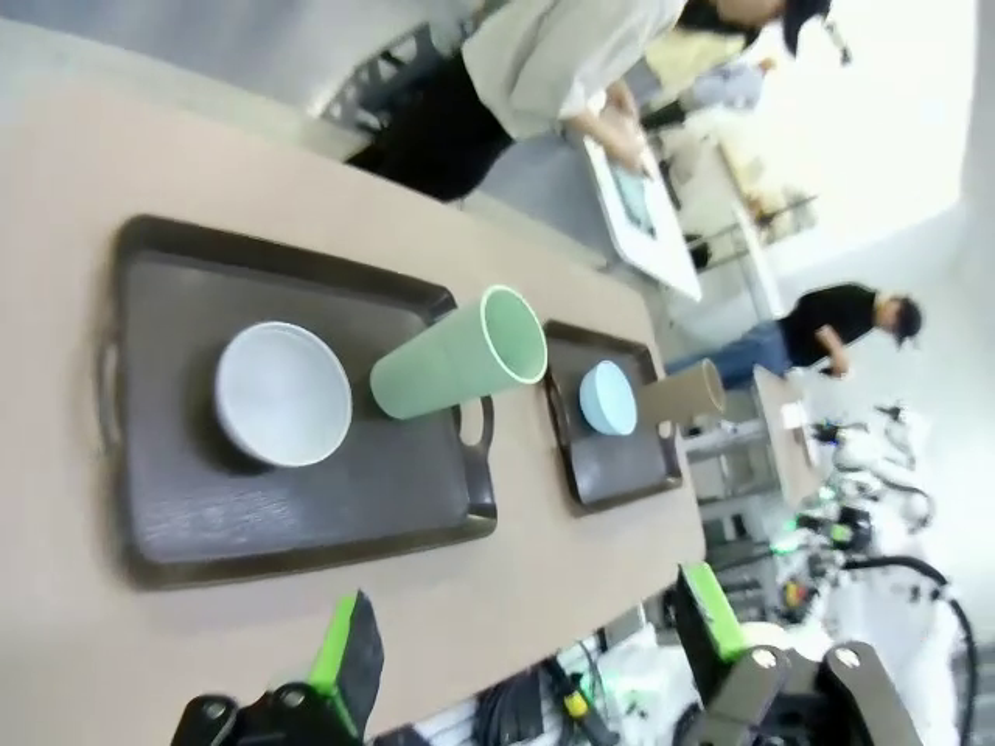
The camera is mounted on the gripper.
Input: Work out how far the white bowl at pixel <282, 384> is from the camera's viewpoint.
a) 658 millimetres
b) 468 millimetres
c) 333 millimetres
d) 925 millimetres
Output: b) 468 millimetres
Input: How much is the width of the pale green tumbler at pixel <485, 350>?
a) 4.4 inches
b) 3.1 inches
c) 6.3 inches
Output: b) 3.1 inches
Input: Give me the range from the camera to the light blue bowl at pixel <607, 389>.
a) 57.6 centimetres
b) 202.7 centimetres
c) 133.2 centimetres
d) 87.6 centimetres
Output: d) 87.6 centimetres
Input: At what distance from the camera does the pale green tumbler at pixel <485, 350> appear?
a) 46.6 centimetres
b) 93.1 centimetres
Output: a) 46.6 centimetres
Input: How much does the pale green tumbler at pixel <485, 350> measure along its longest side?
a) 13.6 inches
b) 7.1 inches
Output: b) 7.1 inches
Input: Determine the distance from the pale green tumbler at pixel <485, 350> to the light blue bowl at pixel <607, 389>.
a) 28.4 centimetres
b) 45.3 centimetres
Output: b) 45.3 centimetres
